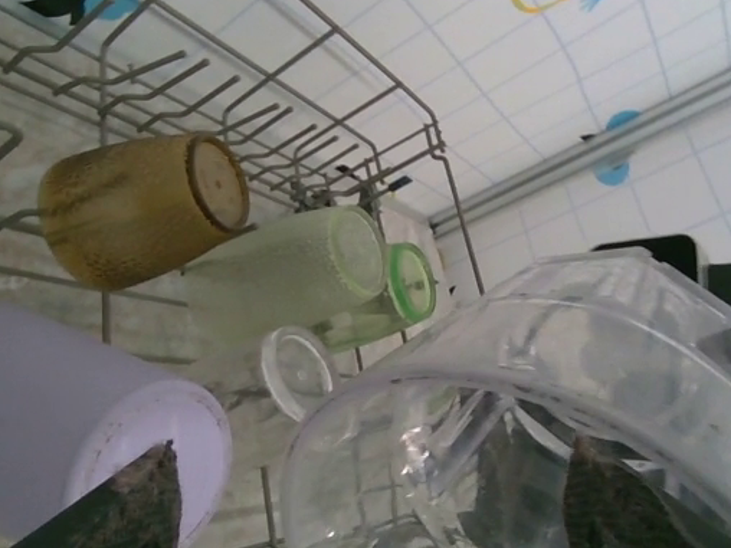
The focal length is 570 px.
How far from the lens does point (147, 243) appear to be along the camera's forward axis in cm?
26.4

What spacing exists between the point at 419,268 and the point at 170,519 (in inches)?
14.38

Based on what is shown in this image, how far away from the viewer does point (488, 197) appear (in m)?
0.887

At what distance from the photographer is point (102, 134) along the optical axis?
0.410 metres

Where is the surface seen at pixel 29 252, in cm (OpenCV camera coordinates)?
(-19.9, -1.3, 33.2)

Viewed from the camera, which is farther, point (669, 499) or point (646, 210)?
point (646, 210)

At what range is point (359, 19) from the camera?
0.520 meters

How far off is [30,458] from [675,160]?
826 mm

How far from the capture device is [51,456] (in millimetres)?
157

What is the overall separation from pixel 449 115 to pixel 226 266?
0.433 metres

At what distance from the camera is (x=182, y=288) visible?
39.1 centimetres

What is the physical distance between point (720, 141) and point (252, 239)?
26.95 inches

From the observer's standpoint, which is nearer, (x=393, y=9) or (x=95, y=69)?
(x=95, y=69)

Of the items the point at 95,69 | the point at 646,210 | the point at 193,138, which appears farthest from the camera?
the point at 646,210

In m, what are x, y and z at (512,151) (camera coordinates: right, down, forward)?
(0.209, -0.173, 0.799)

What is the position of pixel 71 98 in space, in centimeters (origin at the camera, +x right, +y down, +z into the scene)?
(-21.1, -12.6, 40.3)

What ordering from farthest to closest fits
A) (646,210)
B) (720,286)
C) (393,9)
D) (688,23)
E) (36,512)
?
(646,210) > (688,23) > (393,9) > (720,286) > (36,512)

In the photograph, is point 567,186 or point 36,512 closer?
point 36,512

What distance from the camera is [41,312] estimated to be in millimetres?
326

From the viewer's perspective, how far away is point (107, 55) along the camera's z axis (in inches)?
18.30

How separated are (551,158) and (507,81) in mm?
222

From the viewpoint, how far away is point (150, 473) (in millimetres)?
87

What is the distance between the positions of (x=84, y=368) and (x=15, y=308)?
2.63 inches
